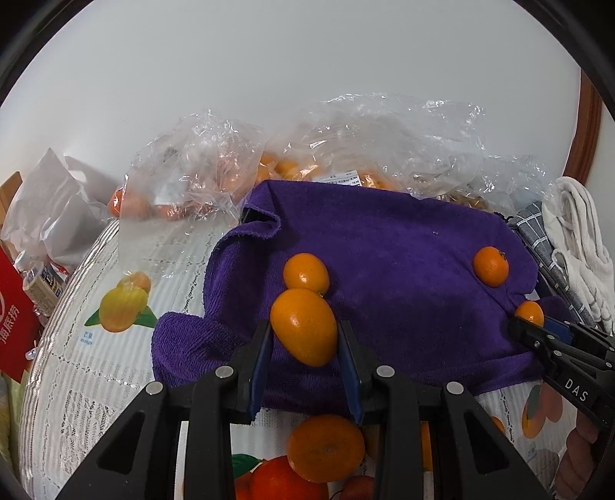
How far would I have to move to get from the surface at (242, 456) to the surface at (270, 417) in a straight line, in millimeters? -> 31mm.
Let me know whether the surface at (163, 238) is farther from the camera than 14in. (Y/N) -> N.
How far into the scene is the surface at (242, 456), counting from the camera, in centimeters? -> 9.8cm.
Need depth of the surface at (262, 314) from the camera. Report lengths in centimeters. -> 16.4cm.
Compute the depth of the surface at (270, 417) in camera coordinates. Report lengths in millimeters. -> 118mm.
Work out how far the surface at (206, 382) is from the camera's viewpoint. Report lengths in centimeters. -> 7.0cm.
